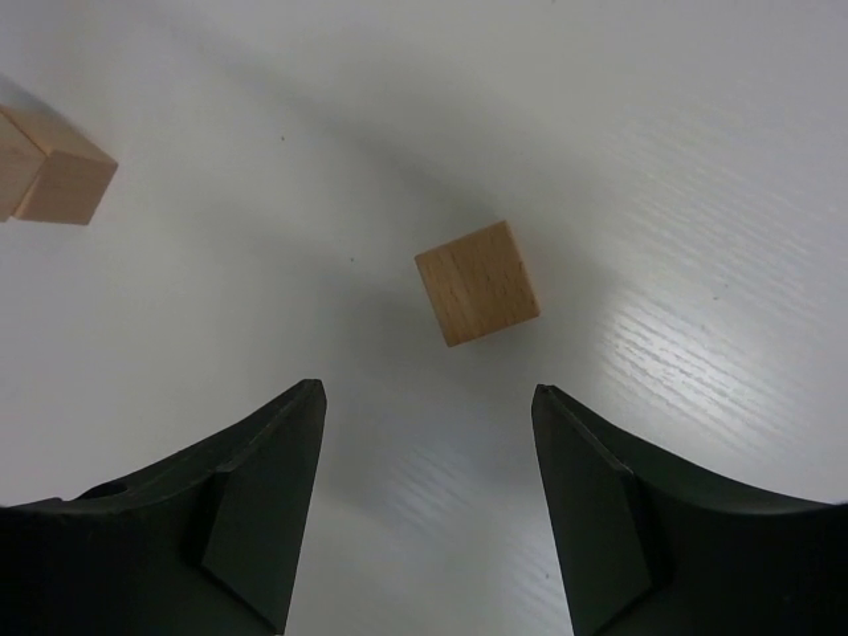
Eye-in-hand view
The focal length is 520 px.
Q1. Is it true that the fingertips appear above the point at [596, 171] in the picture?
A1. no

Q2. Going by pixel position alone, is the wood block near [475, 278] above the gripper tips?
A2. yes

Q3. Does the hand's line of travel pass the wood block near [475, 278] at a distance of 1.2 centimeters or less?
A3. no

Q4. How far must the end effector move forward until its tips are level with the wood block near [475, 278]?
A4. 3.2 centimeters

